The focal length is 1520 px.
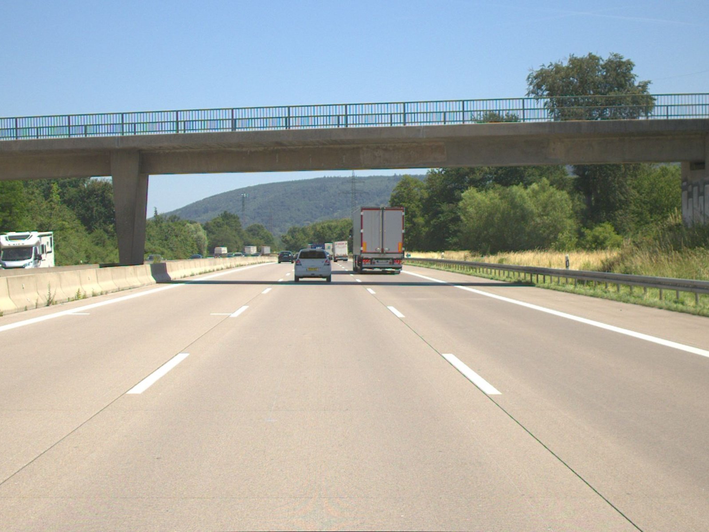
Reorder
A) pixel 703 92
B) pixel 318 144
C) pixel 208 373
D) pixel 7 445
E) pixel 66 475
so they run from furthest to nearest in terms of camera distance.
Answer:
pixel 318 144 > pixel 703 92 > pixel 208 373 > pixel 7 445 > pixel 66 475

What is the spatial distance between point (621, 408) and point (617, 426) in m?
1.45

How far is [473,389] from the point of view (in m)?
16.5

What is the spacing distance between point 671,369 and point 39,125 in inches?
2269

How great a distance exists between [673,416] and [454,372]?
191 inches

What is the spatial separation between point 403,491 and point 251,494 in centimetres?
96

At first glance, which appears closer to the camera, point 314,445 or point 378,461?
point 378,461

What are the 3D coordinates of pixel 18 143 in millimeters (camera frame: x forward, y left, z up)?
(66544, 14767, 5327)

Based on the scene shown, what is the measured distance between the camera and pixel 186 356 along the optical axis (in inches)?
814

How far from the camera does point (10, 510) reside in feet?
29.0

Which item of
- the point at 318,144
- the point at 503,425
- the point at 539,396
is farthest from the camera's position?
the point at 318,144

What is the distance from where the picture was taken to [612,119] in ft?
200

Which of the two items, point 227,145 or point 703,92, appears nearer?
point 703,92

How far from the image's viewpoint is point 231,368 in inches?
750

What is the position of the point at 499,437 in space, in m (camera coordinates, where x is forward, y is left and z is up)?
(12.29, -1.17, -1.37)

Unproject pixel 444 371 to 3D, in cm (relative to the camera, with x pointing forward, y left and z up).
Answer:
(1869, -110, -129)

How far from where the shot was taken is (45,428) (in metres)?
12.8

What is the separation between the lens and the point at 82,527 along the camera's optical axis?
8275mm

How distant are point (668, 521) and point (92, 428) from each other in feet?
19.0

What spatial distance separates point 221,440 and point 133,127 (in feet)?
199

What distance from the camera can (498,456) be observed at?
11.1m

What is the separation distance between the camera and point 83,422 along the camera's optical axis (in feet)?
43.3
